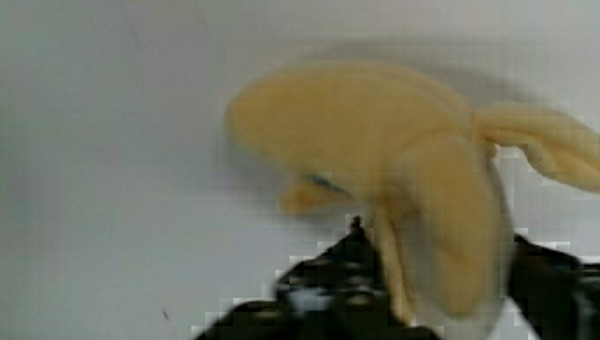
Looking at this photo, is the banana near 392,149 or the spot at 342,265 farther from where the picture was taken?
banana near 392,149
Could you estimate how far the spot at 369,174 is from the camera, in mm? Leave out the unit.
164
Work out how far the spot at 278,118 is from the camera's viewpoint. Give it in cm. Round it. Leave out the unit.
17
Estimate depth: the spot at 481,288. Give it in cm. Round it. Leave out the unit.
15
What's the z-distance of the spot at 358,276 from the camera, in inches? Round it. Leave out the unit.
5
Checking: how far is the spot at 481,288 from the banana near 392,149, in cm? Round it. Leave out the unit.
5
